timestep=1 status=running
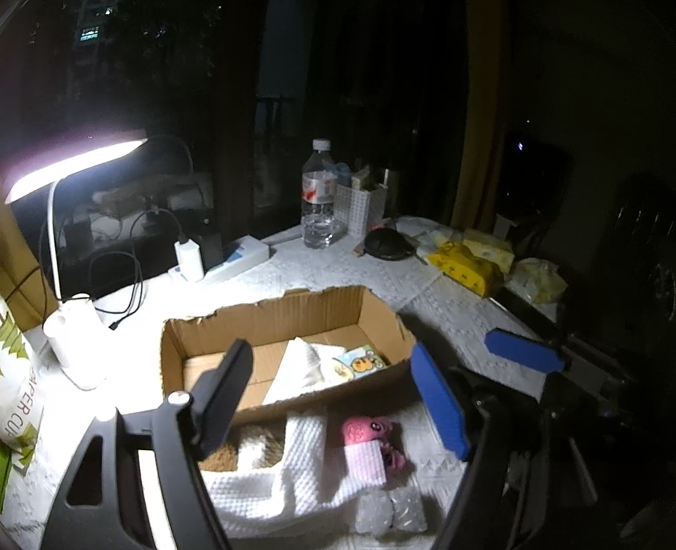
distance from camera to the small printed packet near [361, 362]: 29.8 cm
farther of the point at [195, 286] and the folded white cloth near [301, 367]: the point at [195, 286]
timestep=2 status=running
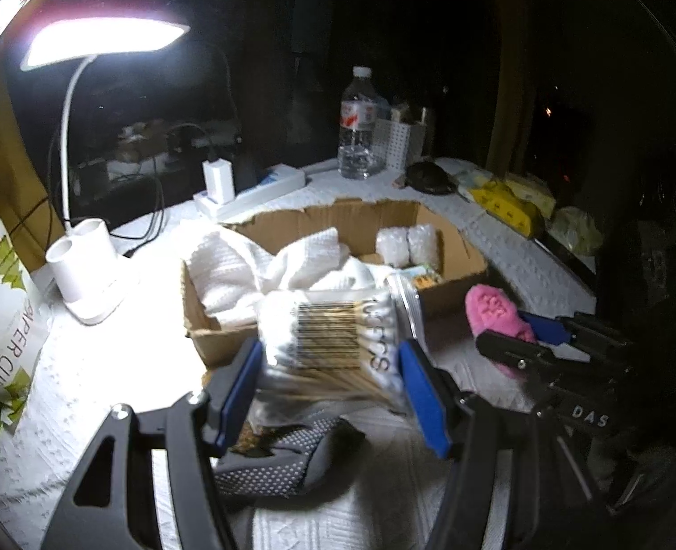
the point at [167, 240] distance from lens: 32.2 cm
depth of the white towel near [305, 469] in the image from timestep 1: 17.0 cm
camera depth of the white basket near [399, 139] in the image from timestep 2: 51.9 cm
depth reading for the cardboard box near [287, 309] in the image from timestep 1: 32.9 cm
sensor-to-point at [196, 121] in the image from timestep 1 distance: 41.2 cm
